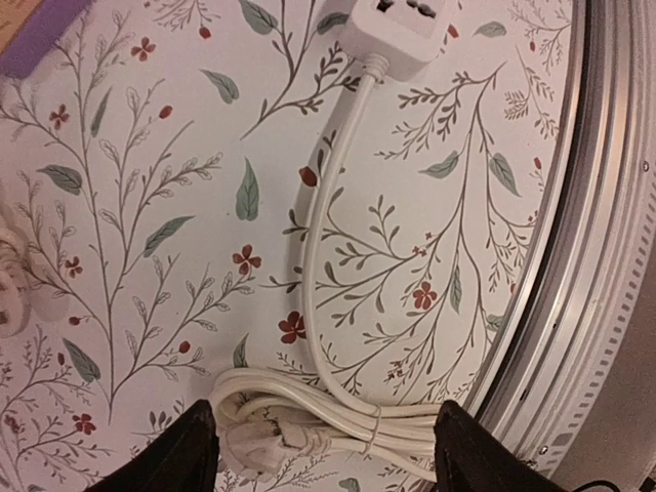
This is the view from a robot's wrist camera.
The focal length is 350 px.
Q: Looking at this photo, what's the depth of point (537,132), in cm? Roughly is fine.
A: 20 centimeters from the camera.
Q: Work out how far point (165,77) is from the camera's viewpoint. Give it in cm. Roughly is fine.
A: Looks like 16 centimeters.
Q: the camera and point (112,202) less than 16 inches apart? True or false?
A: true
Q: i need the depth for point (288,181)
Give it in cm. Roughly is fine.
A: About 18 centimeters from the camera.
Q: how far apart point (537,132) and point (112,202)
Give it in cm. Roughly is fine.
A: The distance is about 27 centimeters.
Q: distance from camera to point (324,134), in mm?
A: 180 millimeters.
